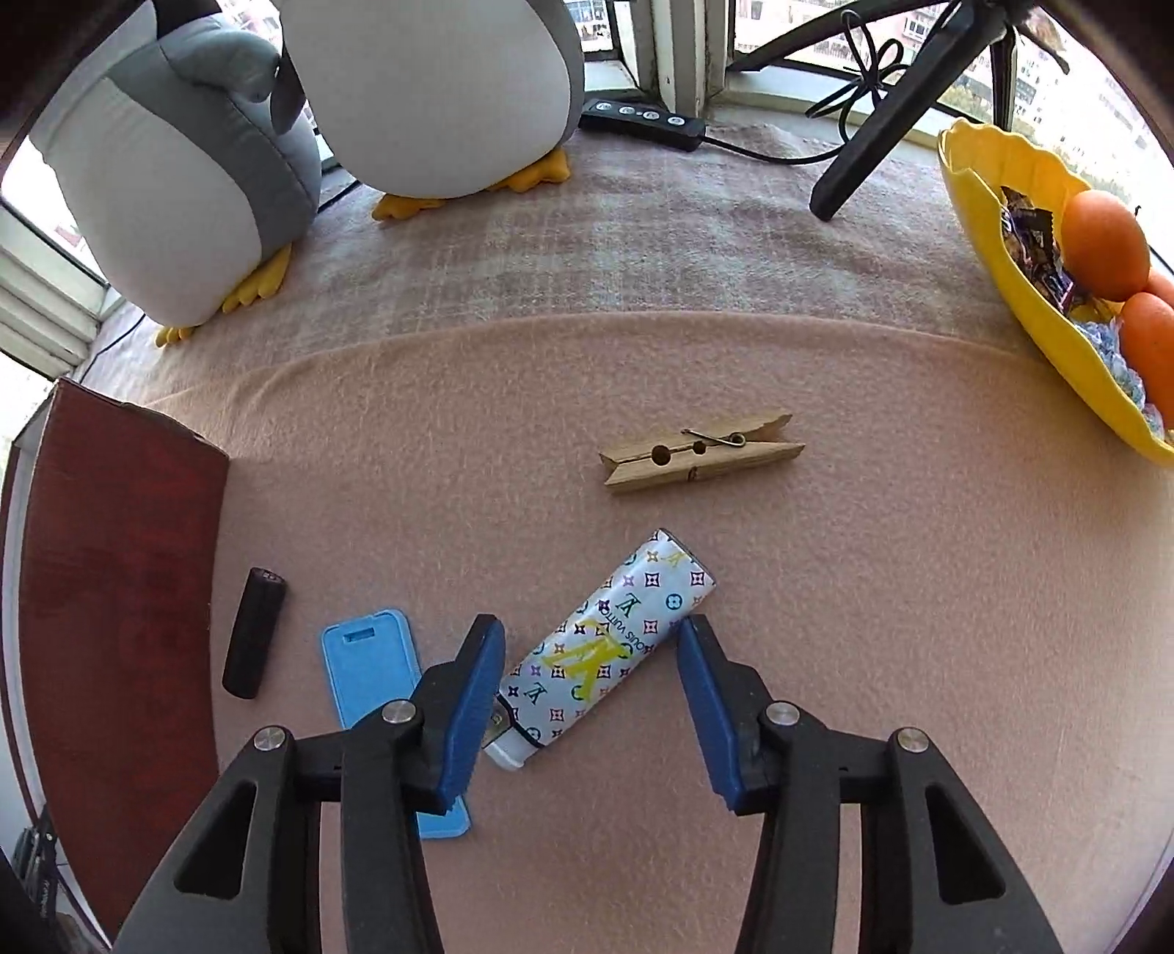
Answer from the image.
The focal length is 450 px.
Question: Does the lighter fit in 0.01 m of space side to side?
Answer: No

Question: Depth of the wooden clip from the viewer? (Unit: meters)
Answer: 0.125

